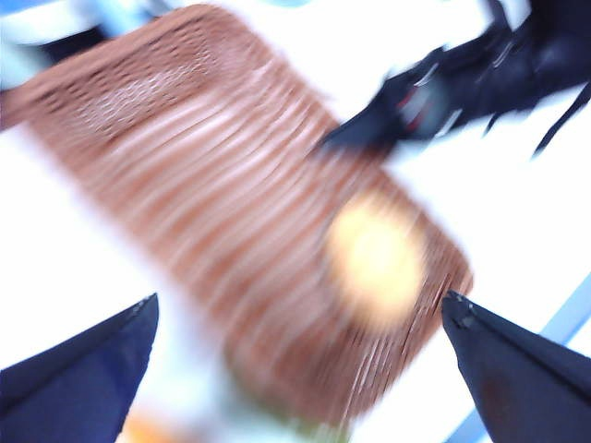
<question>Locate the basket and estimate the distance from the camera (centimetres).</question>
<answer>(212, 202), 35.5 centimeters</answer>
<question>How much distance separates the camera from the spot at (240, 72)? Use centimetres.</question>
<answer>40.7</answer>
